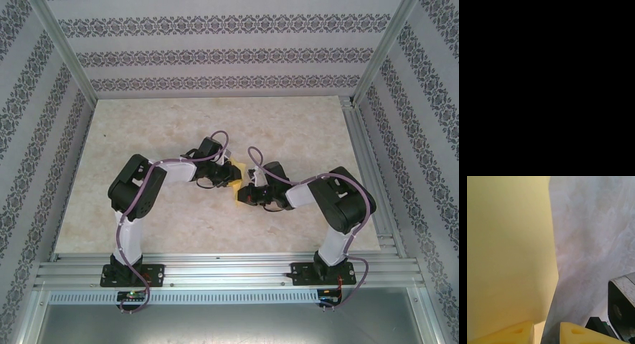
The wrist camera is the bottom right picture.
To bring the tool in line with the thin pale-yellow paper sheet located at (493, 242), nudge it left.
